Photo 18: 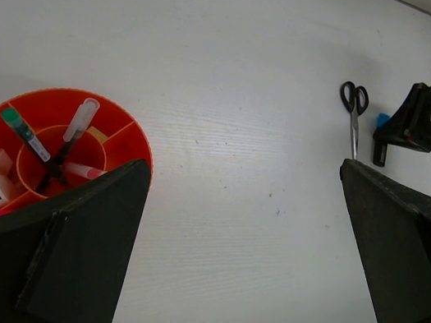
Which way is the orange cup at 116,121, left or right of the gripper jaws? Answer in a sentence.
For the orange cup at 116,121, it's left.
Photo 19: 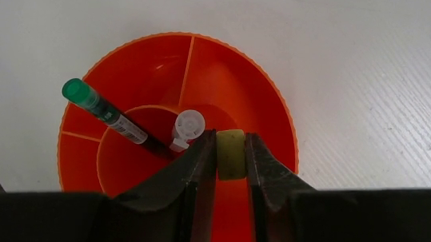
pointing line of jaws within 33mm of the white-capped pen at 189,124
yes
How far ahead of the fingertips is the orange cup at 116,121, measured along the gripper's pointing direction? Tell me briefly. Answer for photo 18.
Roughly 125mm ahead of the tips.
